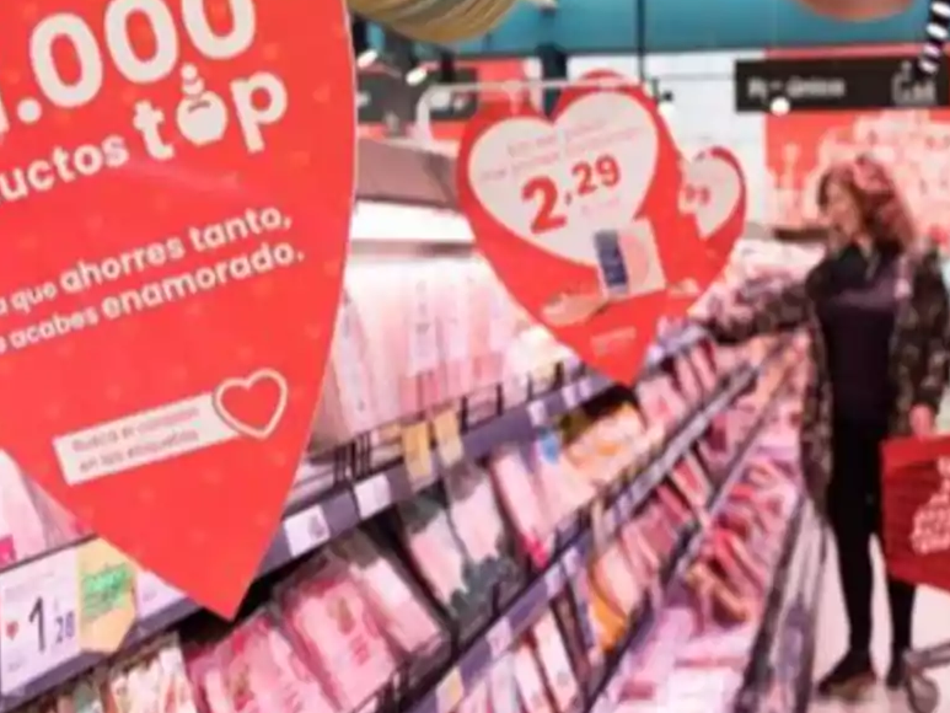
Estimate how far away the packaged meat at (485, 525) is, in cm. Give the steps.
Opposite edges: (463, 464), (503, 589)
Physical size ≈ 21.8 cm
Apparent size = √((503 - 463)² + (589 - 464)²) = 131 px
Focal length ≈ 1810 px
Depth = focal length × physical size / apparent size = 1810 × 21.8 / 131 = 301.2 cm
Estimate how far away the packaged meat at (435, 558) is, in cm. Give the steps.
Opposite edges: (411, 497), (464, 623)
Physical size ≈ 20.9 cm
Apparent size = √((464 - 411)² + (623 - 497)²) = 137 px
Depth = focal length × physical size / apparent size = 1810 × 20.9 / 137 = 276.1 cm
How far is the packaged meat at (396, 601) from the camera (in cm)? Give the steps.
Opposite edges: (352, 531), (429, 655)
Physical size ≈ 20.4 cm
Apparent size = √((429 - 352)² + (655 - 531)²) = 146 px
Depth = focal length × physical size / apparent size = 1810 × 20.4 / 146 = 252.9 cm
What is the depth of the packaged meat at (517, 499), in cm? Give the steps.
Opposite edges: (500, 448), (545, 565)
Physical size ≈ 22.4 cm
Apparent size = √((545 - 500)² + (565 - 448)²) = 125 px
Depth = focal length × physical size / apparent size = 1810 × 22.4 / 125 = 324.4 cm
